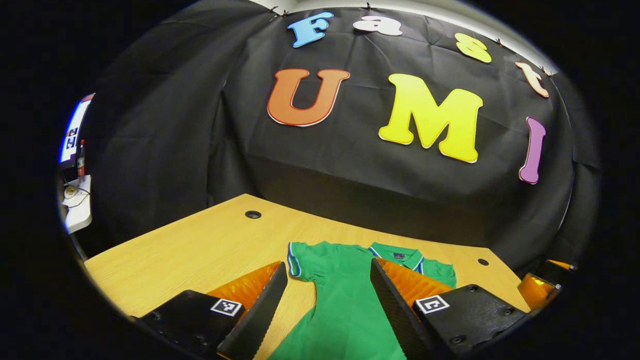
The 3D distance between the spot at 362,184 and the spot at 192,102 comes to 77.9cm.
The distance from the spot at 392,136 to the spot at 338,236 is 39.0cm.
From the viewpoint of this photo, the spot at 304,128 is 53.9cm away.
The vector from the spot at 298,226 to the spot at 362,63 has a length of 69.2cm.
Seen from the camera, the spot at 338,236 lies at a depth of 45.0cm.
The spot at 192,102 has a depth from the camera of 46.4cm.
The camera is separated from the spot at 392,136 by 47.6cm.
